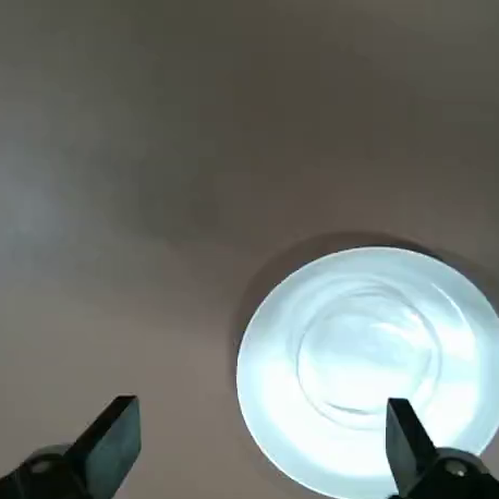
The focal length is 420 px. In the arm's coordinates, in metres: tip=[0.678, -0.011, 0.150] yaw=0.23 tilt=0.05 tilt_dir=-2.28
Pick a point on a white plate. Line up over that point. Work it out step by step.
White plate: pixel (368, 326)
Where the gripper would land: (287, 309)
Error right in the picture ≈ 0.057 m
Error up in the picture ≈ -0.014 m
Picture right, in the arm's axes = (cos(yaw), sin(yaw)) = (cos(0.23), sin(0.23)) = (0.974, 0.228)
Picture up, in the arm's axes = (-sin(yaw), cos(yaw)) = (-0.228, 0.974)
Move = error right * picture right + error up * picture up = 0.057 * (0.974, 0.228) + (-0.014) * (-0.228, 0.974) = (0.059, -0.001) m
Target = tip + move = (0.678, -0.011) + (0.059, -0.001) = (0.737, -0.012) m
Length of the move = sqrt(0.059^2 + (-0.001)^2) = 0.059 m
Lined up to begin with (within 0.02 m)? 0.059 >= 0.02, so no
